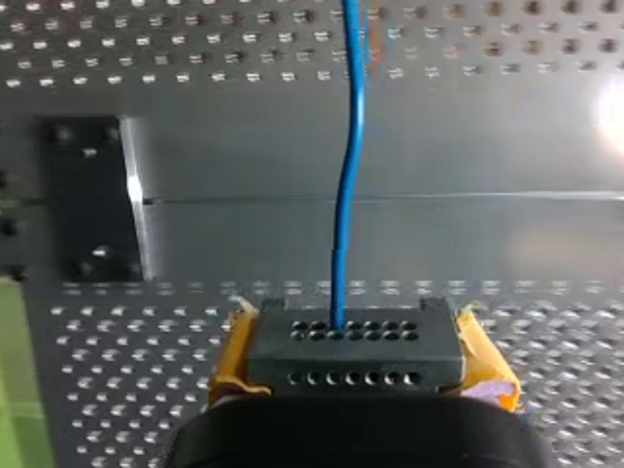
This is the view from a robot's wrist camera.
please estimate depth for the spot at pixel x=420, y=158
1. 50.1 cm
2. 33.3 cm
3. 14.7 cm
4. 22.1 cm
2
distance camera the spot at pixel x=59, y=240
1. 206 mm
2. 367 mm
2
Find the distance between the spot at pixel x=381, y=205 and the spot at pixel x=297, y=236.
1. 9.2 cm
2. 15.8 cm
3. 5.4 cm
3
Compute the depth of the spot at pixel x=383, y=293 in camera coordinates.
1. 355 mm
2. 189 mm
1
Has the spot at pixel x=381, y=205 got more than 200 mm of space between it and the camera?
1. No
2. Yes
2
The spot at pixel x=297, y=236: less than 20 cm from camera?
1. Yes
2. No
2
